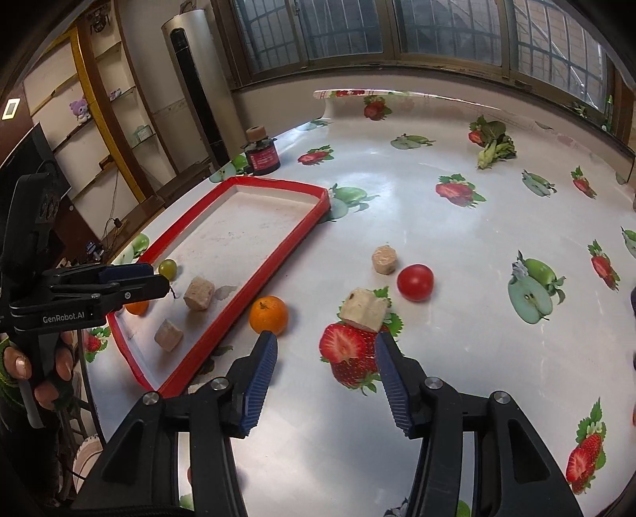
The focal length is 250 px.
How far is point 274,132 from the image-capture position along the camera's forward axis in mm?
1772

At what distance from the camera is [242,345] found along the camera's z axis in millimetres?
210

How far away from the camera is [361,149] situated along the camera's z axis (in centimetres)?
42.4

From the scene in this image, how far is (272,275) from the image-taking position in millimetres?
258

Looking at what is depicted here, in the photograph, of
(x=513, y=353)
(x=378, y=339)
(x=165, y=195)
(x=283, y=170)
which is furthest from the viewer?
(x=165, y=195)

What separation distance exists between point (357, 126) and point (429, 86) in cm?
84.0

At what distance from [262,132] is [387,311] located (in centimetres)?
36.4

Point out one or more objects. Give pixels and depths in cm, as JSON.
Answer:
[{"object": "green grape", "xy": [168, 267], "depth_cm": 27.2}, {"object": "red tomato", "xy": [414, 281], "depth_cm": 19.4}, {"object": "red-rimmed white tray", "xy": [278, 262], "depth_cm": 24.8}]

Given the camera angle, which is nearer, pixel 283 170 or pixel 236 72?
pixel 283 170

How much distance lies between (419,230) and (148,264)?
293 millimetres

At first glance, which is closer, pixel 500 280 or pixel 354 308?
pixel 354 308

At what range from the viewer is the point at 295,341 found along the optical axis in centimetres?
20.5

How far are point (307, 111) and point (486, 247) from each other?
1.684 meters

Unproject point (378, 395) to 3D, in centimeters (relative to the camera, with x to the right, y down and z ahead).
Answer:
(4.0, 9.1, 16.4)

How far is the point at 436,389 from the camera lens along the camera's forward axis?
71mm

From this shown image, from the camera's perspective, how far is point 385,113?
49.8 cm

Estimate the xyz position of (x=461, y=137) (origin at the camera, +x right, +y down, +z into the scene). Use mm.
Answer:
(298, -297, 412)

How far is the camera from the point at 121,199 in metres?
1.477
